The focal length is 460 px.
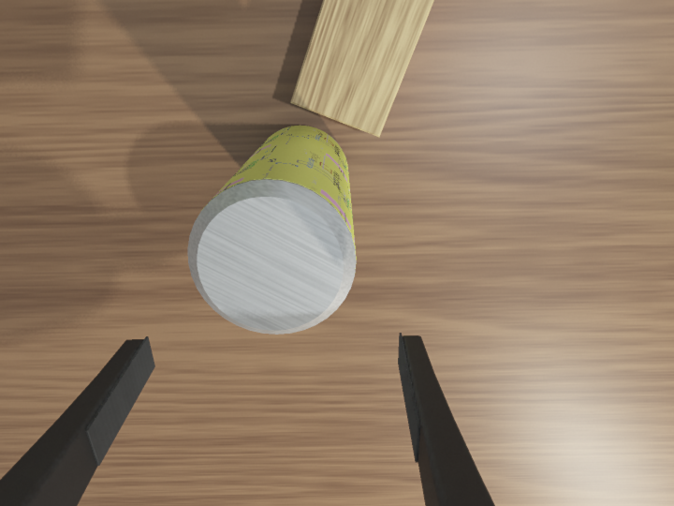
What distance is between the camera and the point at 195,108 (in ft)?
0.828

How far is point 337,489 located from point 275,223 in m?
0.298

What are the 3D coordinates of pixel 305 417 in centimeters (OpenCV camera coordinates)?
(-2.3, 11.9, 33.4)

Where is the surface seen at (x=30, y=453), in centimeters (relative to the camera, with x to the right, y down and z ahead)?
(-6.2, 4.1, 9.3)

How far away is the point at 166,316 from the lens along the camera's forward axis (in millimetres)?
302

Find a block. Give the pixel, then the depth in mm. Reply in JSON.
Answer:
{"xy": [359, 59], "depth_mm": 219}

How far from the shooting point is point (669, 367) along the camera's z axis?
31.7cm

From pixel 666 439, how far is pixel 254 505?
31.8 cm

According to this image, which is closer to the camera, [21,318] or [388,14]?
[388,14]

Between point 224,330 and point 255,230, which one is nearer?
point 255,230

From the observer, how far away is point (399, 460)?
0.350m

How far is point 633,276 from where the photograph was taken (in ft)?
0.953

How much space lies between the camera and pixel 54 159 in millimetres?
263

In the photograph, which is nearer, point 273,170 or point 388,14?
point 273,170

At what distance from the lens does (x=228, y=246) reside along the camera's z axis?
0.456ft

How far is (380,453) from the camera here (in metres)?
0.347

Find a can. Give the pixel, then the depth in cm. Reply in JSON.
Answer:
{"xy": [278, 236], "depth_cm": 13.8}

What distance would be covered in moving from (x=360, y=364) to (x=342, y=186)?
17.3 cm

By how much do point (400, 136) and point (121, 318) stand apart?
0.212 meters
